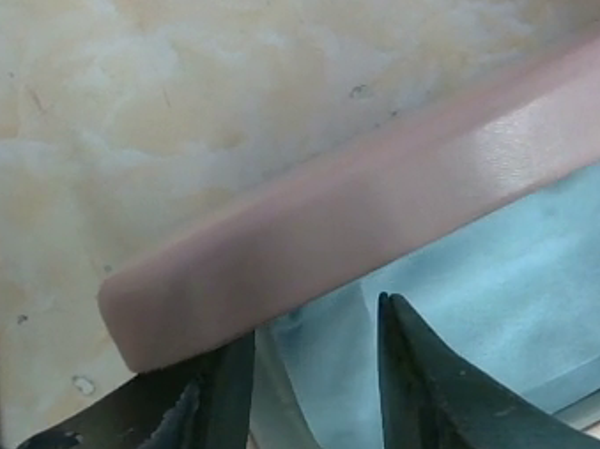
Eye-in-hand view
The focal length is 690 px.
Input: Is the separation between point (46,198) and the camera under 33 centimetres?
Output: Yep.
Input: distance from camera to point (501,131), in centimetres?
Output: 9.0
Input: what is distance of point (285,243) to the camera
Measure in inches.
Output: 3.6
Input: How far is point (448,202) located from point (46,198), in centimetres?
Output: 12.1
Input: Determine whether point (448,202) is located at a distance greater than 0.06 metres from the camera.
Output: Yep.
